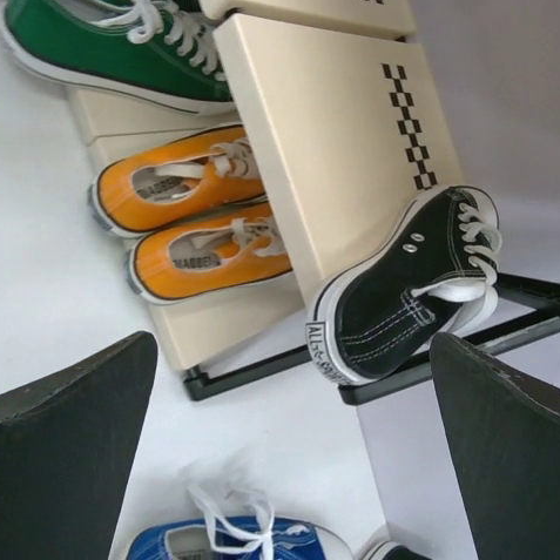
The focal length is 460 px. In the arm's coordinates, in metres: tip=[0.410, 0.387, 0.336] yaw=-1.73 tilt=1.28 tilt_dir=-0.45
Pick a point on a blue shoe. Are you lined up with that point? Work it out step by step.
Blue shoe: pixel (216, 537)
Going straight down, the gripper lands at: (16, 386)
Gap right in the picture: about 0.147 m
Gap up in the picture: about -0.117 m
Picture right, in the arm's axes = (cos(yaw), sin(yaw)) = (cos(-1.73), sin(-1.73)) = (-0.159, -0.987)
Picture up, in the arm's axes = (-sin(yaw), cos(yaw)) = (0.987, -0.159)
Move = gap right * picture right + gap up * picture up = 0.147 * (-0.159, -0.987) + (-0.117) * (0.987, -0.159) = (-0.139, -0.126) m
Target = tip + move = (0.410, 0.387) + (-0.139, -0.126) = (0.271, 0.261) m
Length of the move = sqrt((-0.139)^2 + (-0.126)^2) = 0.188 m
Lined up (within 0.02 m)? 0.188 >= 0.02, so no
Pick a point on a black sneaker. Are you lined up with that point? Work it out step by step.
Black sneaker: pixel (427, 281)
Going straight down, the gripper lands at: (16, 386)
Gap right in the picture: about 0.125 m
Gap up in the picture: about 0.053 m
Picture right, in the arm's axes = (cos(yaw), sin(yaw)) = (cos(-1.73), sin(-1.73)) = (-0.159, -0.987)
Picture up, in the arm's axes = (-sin(yaw), cos(yaw)) = (0.987, -0.159)
Move = gap right * picture right + gap up * picture up = 0.125 * (-0.159, -0.987) + 0.053 * (0.987, -0.159) = (0.032, -0.132) m
Target = tip + move = (0.410, 0.387) + (0.032, -0.132) = (0.442, 0.255) m
Length of the move = sqrt(0.032^2 + (-0.132)^2) = 0.136 m
Lined up (within 0.02 m)? 0.136 >= 0.02, so no
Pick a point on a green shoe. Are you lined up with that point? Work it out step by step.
Green shoe: pixel (94, 42)
Going straight down, the gripper lands at: (16, 386)
Gap right in the picture: about -0.012 m (measured in the arm's xy plane; from this camera angle, the point appears right of the landing spot)
Gap up in the picture: about 0.268 m
Picture right, in the arm's axes = (cos(yaw), sin(yaw)) = (cos(-1.73), sin(-1.73)) = (-0.159, -0.987)
Picture up, in the arm's axes = (-sin(yaw), cos(yaw)) = (0.987, -0.159)
Move = gap right * picture right + gap up * picture up = -0.012 * (-0.159, -0.987) + 0.268 * (0.987, -0.159) = (0.266, -0.031) m
Target = tip + move = (0.410, 0.387) + (0.266, -0.031) = (0.676, 0.356) m
Length of the move = sqrt(0.266^2 + (-0.031)^2) = 0.268 m
Lined up (within 0.02 m)? 0.268 >= 0.02, so no
